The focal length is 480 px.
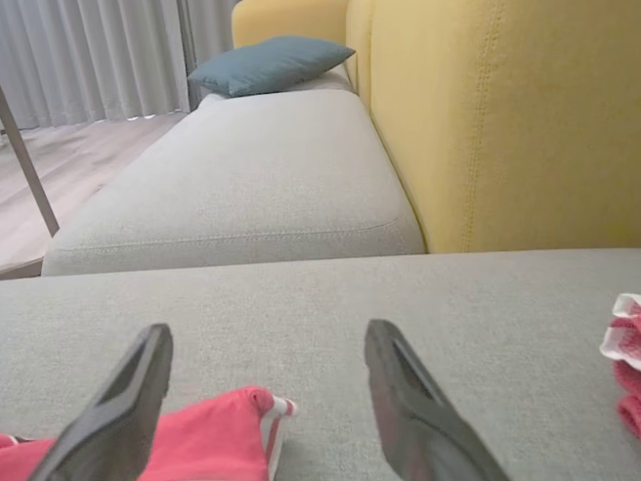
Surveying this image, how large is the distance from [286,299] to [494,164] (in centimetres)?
29.9

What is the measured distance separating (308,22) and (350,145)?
2.02 metres

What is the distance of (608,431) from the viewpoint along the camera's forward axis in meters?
0.26

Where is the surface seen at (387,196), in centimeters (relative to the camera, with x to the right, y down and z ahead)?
(9.5, -6.3, 72.9)

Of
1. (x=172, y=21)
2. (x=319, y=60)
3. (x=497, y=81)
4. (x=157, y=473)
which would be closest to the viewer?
(x=157, y=473)

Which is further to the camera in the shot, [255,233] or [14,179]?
[14,179]

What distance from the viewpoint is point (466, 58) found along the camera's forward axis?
552mm

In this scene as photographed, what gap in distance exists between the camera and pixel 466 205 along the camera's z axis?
0.59 meters

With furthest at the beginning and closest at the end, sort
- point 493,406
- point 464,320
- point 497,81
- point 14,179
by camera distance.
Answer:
1. point 14,179
2. point 497,81
3. point 464,320
4. point 493,406

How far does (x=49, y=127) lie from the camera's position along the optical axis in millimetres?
3794

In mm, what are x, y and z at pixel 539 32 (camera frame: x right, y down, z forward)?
(205, -194, 501)

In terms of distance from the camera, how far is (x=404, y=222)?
2.249 feet

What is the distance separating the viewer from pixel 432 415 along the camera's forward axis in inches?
3.10

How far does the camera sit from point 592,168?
0.54 m

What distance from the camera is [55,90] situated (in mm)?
3687

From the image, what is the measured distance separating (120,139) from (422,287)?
303.8cm

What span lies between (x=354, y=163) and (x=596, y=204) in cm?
37.2

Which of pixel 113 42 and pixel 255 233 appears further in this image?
pixel 113 42

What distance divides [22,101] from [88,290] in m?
4.07

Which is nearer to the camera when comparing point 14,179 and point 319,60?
point 319,60

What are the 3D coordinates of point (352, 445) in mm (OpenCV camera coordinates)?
(17, 110, 251)

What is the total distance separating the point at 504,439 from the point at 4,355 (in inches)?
13.90

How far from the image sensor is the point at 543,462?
0.24 m
